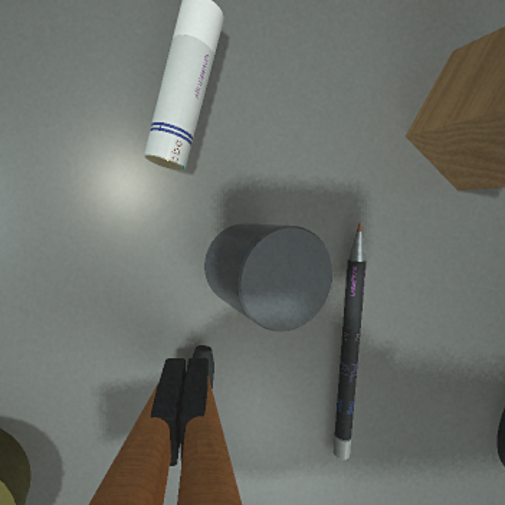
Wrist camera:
Along the gripper's pointing direction, point 489,79 lies ahead of the fingertips by 0.025 m.
In gripper coordinates, the vertical delta from the gripper's pointing axis to the cylinder located at 271,274 is 0.042 m up.
Centering the tool tip on the cylinder located at 271,274 calls for a sideways translation of 0.027 m to the right.
From the wrist cam's viewpoint, getting the tool on the battery located at 184,84 means going up.
